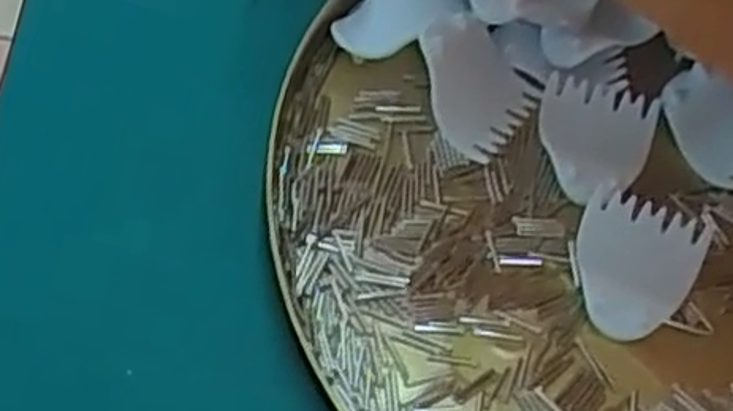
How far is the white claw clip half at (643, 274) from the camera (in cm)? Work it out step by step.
Edge pixels: (665, 206), (616, 341)
Actual size: about 4.6 cm
Apparent size = sqrt((665 - 616)^2 + (341 - 206)^2) = 144 px
Focal length: about 1050 px
Depth = focal length * actual size / apparent size = 1050 * 4.6 / 144 = 33.5 cm
